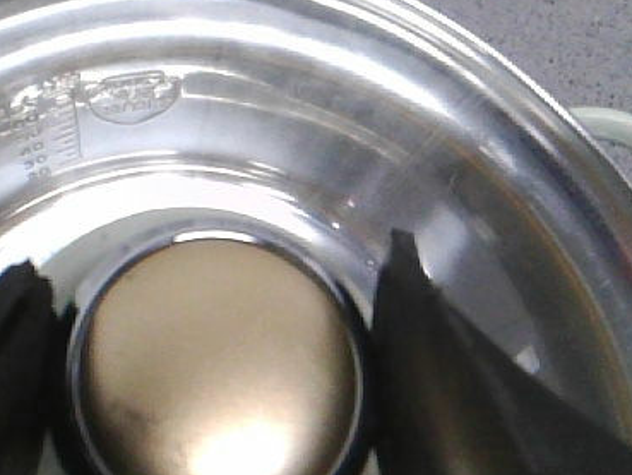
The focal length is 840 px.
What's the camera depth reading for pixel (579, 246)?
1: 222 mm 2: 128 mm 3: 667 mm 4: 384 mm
1
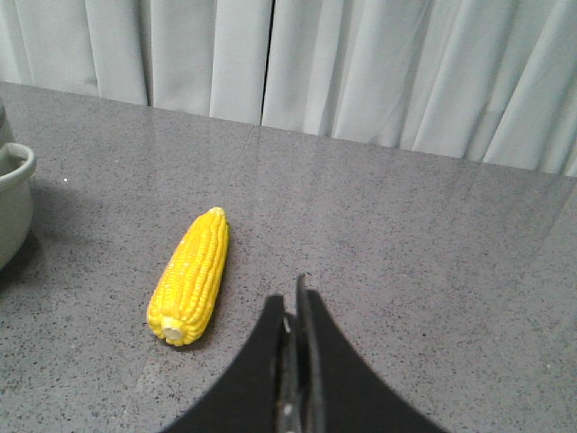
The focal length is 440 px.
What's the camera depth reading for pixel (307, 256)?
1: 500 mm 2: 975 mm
1
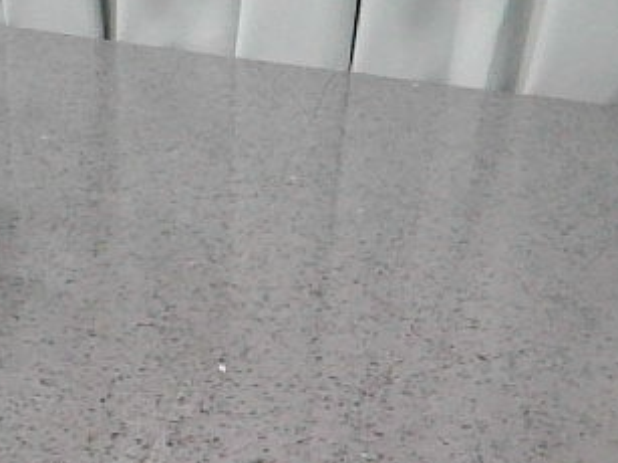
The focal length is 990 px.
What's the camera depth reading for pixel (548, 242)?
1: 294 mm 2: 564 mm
2
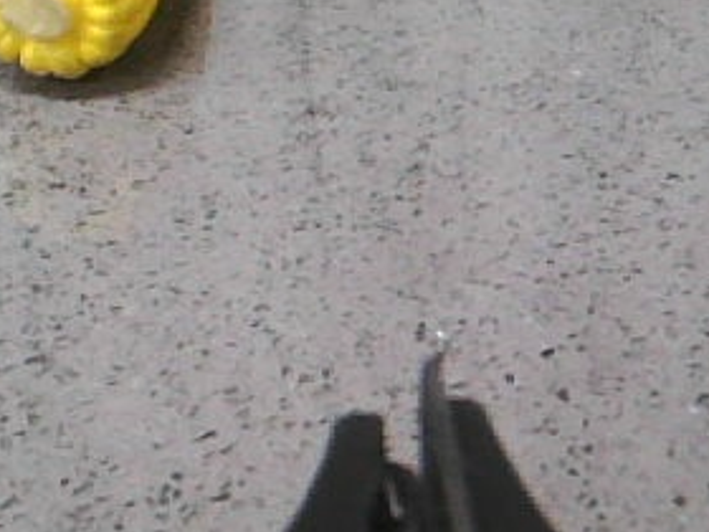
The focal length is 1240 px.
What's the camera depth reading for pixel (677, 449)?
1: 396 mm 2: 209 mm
2
